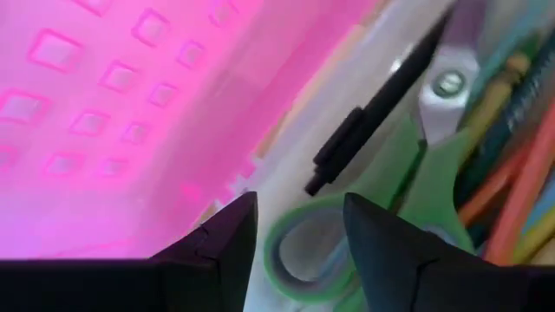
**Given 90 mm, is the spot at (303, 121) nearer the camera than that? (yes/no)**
no

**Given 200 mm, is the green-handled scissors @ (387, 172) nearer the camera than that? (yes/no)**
yes

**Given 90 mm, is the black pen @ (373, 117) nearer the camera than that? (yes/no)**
no

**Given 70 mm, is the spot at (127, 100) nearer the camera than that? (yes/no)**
no

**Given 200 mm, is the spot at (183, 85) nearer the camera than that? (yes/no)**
yes

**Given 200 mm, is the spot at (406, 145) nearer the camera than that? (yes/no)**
yes

